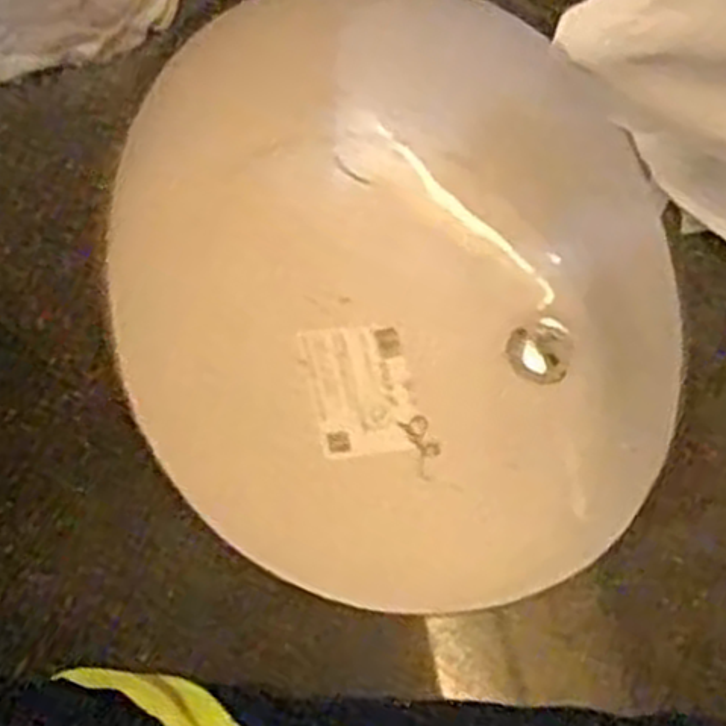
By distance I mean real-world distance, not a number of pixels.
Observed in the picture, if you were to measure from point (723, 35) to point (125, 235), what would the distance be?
47.1 centimetres

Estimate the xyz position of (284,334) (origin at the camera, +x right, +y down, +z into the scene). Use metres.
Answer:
(-0.057, -0.021, 0.850)

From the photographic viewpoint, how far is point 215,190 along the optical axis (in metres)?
0.877

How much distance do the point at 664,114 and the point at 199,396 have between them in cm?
39.0

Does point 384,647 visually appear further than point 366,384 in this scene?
No

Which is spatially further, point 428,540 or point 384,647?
point 428,540

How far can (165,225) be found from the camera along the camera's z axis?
866mm

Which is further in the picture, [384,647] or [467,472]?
[467,472]

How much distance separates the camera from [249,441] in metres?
0.808

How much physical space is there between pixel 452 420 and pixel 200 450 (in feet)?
0.595

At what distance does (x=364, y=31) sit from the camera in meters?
0.871

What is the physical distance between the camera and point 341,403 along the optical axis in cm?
82.9

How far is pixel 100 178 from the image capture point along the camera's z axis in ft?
2.367

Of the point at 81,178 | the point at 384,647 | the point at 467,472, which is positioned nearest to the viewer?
the point at 384,647

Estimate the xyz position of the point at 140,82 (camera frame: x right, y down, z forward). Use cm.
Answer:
(-14.1, -17.7, 74.4)

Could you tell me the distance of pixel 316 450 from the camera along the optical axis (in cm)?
81.0

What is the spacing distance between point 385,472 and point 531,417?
121mm

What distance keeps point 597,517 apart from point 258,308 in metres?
0.290

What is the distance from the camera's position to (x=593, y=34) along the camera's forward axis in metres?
0.544

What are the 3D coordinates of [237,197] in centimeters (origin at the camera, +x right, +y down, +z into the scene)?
(-9.4, -12.4, 87.7)

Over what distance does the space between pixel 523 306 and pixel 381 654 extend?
1.268 ft

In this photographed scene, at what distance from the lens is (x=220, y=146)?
88.2cm

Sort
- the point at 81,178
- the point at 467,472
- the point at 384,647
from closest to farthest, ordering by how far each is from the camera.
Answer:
the point at 384,647 → the point at 81,178 → the point at 467,472
